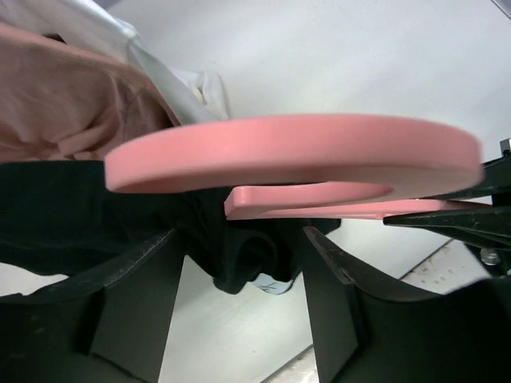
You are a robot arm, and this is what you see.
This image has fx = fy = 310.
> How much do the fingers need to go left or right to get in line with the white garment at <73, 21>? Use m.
left by 0.139 m
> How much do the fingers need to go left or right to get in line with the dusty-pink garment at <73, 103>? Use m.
left by 0.199 m
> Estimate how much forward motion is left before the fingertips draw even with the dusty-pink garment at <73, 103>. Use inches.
8.8 in
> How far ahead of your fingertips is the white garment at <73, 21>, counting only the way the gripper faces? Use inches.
7.2 in
